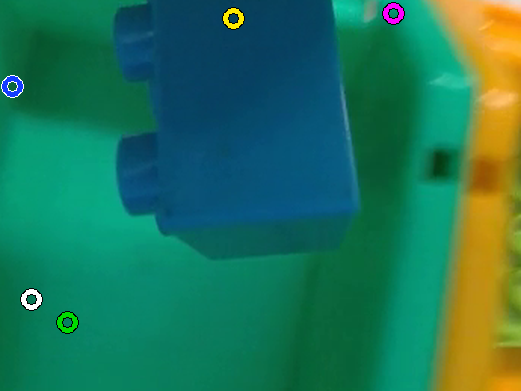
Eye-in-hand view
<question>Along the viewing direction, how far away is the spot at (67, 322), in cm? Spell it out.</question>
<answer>Eighteen centimetres.</answer>
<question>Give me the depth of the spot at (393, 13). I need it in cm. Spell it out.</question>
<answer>Thirteen centimetres.</answer>
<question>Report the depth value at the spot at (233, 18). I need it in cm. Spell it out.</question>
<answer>Six centimetres.</answer>
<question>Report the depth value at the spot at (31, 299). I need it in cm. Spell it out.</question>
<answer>Eighteen centimetres.</answer>
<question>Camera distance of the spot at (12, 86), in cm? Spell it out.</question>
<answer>Seventeen centimetres.</answer>
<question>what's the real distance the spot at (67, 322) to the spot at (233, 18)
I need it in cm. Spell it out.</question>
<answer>Fourteen centimetres.</answer>
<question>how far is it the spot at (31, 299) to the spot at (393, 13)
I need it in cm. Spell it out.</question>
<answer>Thirteen centimetres.</answer>
